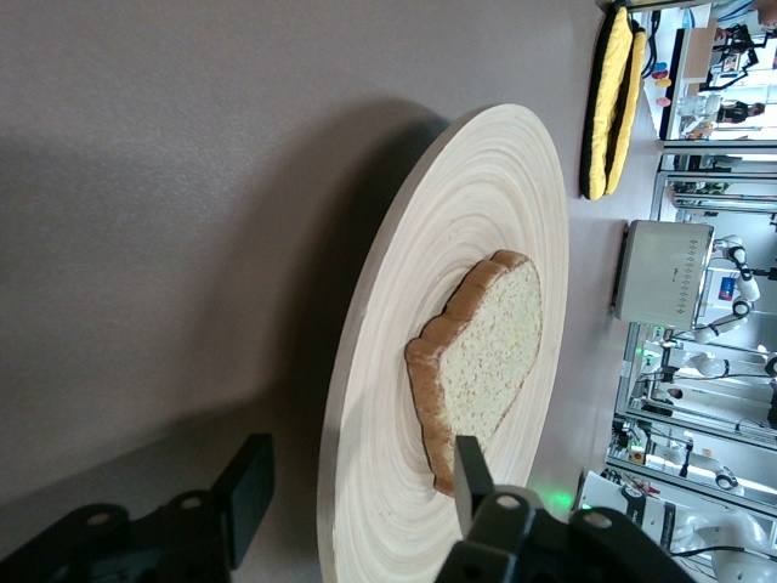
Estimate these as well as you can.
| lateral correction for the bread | right |
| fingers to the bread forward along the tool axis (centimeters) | 10.2 |
